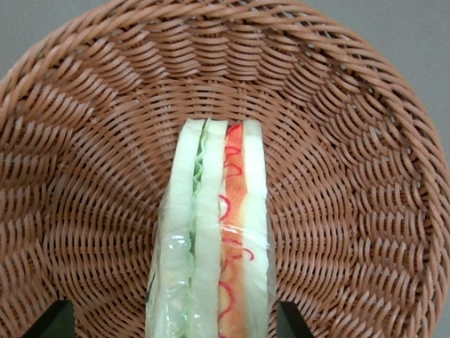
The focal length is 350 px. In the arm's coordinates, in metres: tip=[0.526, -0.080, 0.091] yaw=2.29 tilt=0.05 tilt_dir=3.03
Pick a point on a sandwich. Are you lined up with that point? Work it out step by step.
Sandwich: pixel (214, 272)
Going straight down, the gripper lands at: (177, 307)
Offset right in the image ≈ 0.018 m
Offset up in the image ≈ 0.020 m
Image right, in the arm's axes = (cos(yaw), sin(yaw)) = (cos(2.29), sin(2.29)) = (-0.659, 0.752)
Image up, in the arm's axes = (-sin(yaw), cos(yaw)) = (-0.752, -0.659)
Move = offset right × image right + offset up × image up = 0.018 × (-0.659, 0.752) + 0.020 × (-0.752, -0.659) = (-0.027, 0.000) m
Goal = tip + move = (0.526, -0.080) + (-0.027, 0.000) = (0.499, -0.080) m
Distance to move = √((-0.027)² + 0.000²) = 0.027 m
Lined up (within 0.02 m)? 0.027 ≥ 0.02, so no
